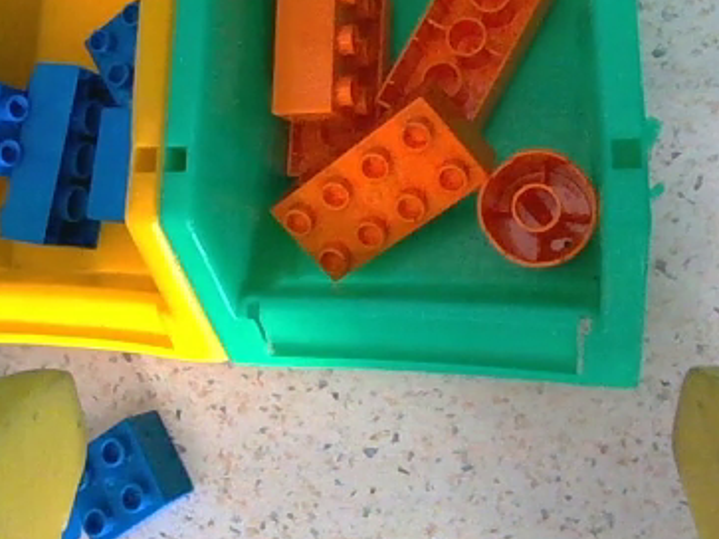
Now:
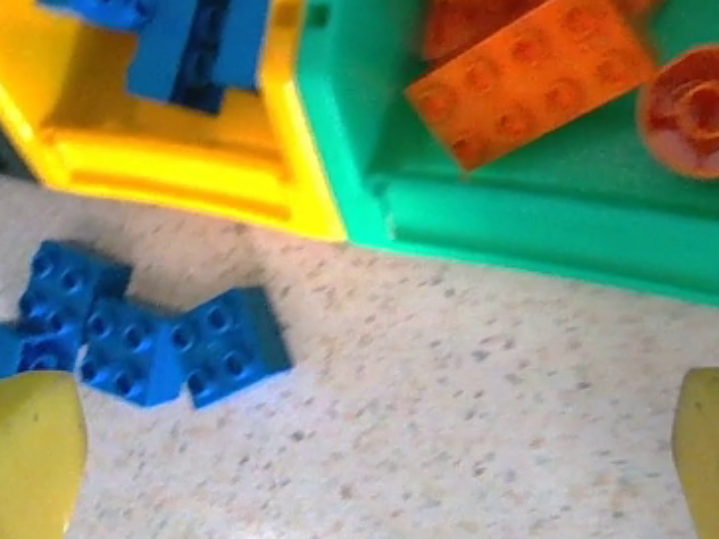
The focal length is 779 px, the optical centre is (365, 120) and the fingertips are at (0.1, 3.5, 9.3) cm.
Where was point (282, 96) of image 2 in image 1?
[149, 234]
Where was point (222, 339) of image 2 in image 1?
[118, 473]
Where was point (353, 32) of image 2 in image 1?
[211, 167]
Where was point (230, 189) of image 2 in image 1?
[111, 323]
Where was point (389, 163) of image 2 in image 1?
[262, 281]
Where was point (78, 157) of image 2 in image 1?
out of view
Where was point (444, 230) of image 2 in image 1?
[319, 341]
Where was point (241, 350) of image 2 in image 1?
[138, 482]
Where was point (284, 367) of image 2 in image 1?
[184, 491]
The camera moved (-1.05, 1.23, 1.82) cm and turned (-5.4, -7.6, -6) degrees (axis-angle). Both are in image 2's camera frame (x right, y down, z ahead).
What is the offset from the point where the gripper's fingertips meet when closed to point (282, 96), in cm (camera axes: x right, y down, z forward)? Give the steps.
Same point in image 1: (149, 234)
Lens distortion: small
Without the rotation = (149, 234) rotated by (5.4, 7.6, 6) degrees = (252, 141)
Shift in y = 141 - 96 = 45 px
Pixels from centre = 141 - 120 = 21 px
Depth = (focal length * move down - pixels from centre * move ahead) / shift = (779 * 1.23 - 21 * 1.82) / 45 = (958.17 - 38.22) / 45 = 919.95 / 45 = 20.4 cm
Right of the camera = (x - centre x) * depth / focal length = (282 - 365) * 20.4 / 779 = -2.2 cm
Down from the camera = (y - centre y) * depth / focal length = (96 - 120) * 20.4 / 779 = -0.6 cm
From the fingertips = (right, down, depth) - fingertips = (-2.2, -0.6, 20.4) - (0.1, 3.5, 9.3) = (-2.3, -4.1, 11.1) cm
If I closed now, would that point be between the fingertips? no
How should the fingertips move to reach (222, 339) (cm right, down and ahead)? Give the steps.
Same point in image 1: (118, 473)
Lens distortion: small, but there's too little parallax to triangulate reliably
Depth ~ 25.7 cm
Right of the camera = (x - centre x) * depth / focal length = (222 - 365) * 25.7 / 779 = -4.7 cm
Down from the camera = (y - centre y) * depth / focal length = (339 - 120) * 25.7 / 779 = 7.2 cm
From the fingertips = (right, down, depth) - fingertips = (-4.7, 7.2, 25.7) - (0.1, 3.5, 9.3) = (-4.8, 3.7, 16.4) cm
If I closed now, would that point be between the fingertips? no
